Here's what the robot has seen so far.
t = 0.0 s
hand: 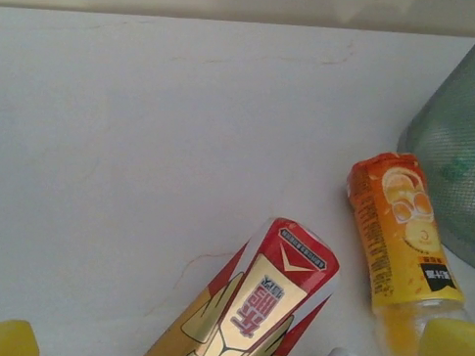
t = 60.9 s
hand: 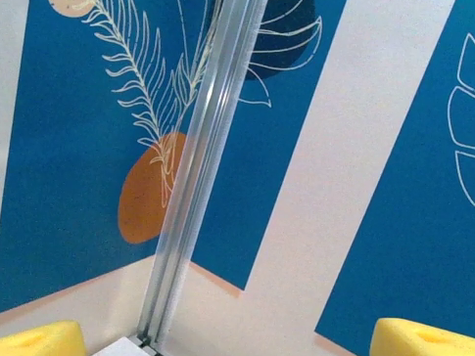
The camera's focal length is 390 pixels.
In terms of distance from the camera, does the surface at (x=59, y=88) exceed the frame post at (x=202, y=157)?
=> no
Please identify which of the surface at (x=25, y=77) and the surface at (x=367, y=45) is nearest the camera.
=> the surface at (x=25, y=77)
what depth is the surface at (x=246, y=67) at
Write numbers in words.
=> twenty-one inches
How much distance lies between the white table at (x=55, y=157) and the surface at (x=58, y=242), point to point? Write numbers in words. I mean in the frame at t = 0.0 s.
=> three inches
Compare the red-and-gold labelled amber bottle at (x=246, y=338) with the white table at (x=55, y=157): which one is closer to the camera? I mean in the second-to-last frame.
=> the red-and-gold labelled amber bottle
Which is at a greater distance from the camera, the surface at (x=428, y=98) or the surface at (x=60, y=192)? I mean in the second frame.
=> the surface at (x=428, y=98)
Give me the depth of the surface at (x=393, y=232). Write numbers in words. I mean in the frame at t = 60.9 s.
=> eighteen inches
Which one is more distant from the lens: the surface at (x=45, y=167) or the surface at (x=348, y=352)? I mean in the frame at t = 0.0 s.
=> the surface at (x=45, y=167)
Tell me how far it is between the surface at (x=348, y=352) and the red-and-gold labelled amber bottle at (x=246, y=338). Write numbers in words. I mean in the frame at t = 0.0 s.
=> three inches
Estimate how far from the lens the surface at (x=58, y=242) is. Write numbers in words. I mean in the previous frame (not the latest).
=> eleven inches
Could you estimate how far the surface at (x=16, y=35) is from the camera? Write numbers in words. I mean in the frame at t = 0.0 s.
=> fifteen inches
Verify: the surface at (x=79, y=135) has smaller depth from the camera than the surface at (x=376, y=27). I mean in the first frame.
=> yes
